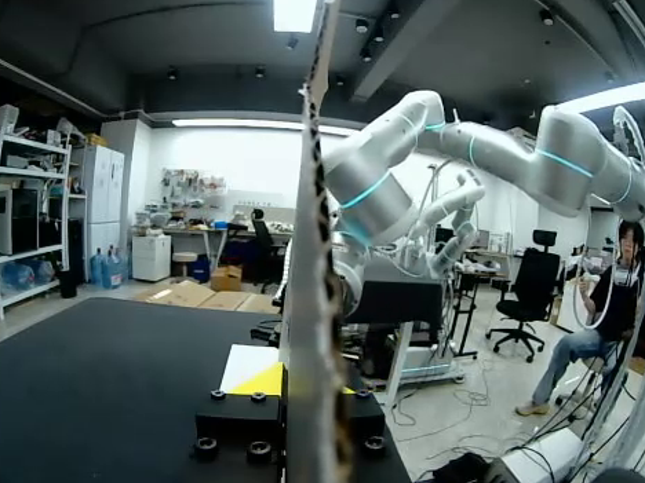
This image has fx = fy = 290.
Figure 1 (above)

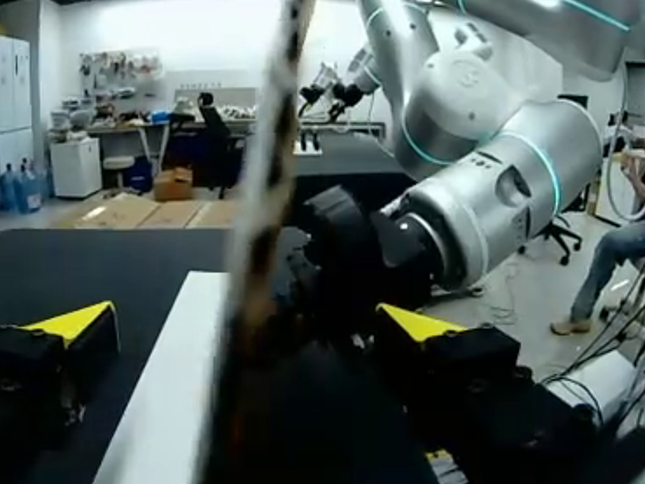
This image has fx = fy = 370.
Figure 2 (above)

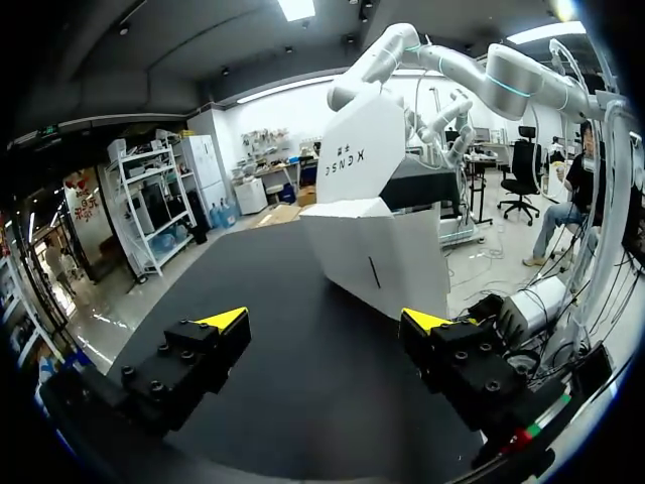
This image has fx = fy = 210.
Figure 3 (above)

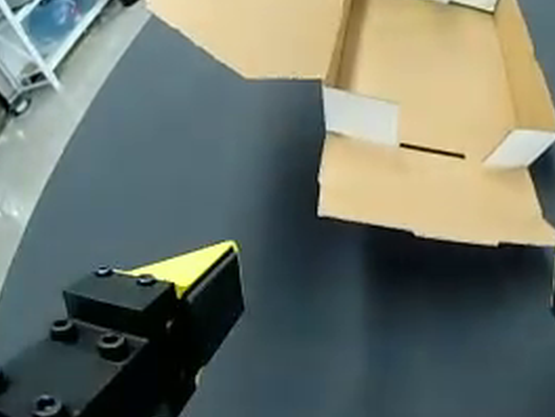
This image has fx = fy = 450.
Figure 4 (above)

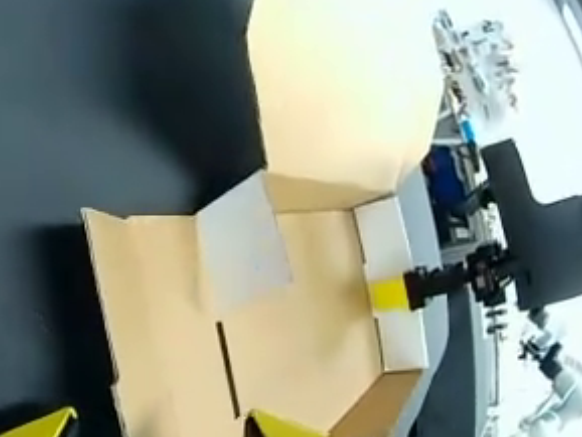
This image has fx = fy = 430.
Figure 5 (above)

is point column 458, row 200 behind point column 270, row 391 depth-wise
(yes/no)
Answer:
Yes.
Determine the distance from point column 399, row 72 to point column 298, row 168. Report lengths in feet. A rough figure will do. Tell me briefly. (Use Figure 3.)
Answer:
Around 11 ft, point to point.
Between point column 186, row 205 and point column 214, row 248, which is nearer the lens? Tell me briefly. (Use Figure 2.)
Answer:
The nearer one is point column 214, row 248.
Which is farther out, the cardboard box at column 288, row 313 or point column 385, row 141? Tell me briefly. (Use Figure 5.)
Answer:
It would be point column 385, row 141.
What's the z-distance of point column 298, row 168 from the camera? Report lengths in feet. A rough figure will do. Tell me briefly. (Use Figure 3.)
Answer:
Depth: 14 ft.
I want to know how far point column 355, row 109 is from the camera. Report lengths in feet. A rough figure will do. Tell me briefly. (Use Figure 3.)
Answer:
It's roughly 1 ft from the lens.
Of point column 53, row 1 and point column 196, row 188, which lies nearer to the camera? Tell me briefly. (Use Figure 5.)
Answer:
Point column 53, row 1 is closest.
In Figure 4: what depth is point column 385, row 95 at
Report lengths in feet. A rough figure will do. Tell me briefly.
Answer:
The camera is 1 ft from point column 385, row 95.
